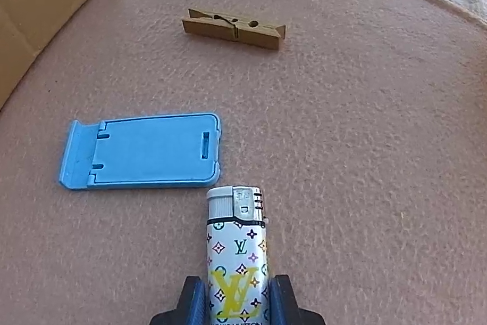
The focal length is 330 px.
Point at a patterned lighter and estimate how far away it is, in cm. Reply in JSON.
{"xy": [238, 290], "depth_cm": 11.4}
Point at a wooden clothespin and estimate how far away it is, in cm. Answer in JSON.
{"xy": [233, 29], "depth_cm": 16.1}
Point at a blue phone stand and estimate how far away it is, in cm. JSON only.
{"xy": [144, 149], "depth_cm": 14.7}
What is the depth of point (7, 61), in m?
0.158
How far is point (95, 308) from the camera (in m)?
0.129
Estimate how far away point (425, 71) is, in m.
0.156
